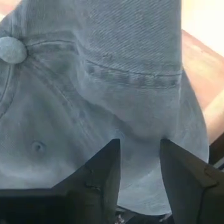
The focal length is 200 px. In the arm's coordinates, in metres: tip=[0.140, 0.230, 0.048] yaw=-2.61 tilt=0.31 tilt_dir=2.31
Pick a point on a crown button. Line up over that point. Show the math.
Crown button: at (10, 50)
Where the gripper would land: (142, 138)
Error right in the picture ≈ -0.073 m
Error up in the picture ≈ 0.039 m
Picture right, in the arm's axes = (cos(yaw), sin(yaw)) = (cos(-2.61), sin(-2.61)) = (-0.862, -0.507)
Picture up, in the arm's axes = (-sin(yaw), cos(yaw)) = (0.507, -0.862)
Move = error right × picture right + error up × picture up = -0.073 × (-0.862, -0.507) + 0.039 × (0.507, -0.862) = (0.083, 0.003) m
New position = tip + move = (0.140, 0.230) + (0.083, 0.003) = (0.223, 0.233) m
Distance to move = √(0.083² + 0.003²) = 0.083 m
Lined up to begin with (within 0.02 m)? 0.083 ≥ 0.02, so no
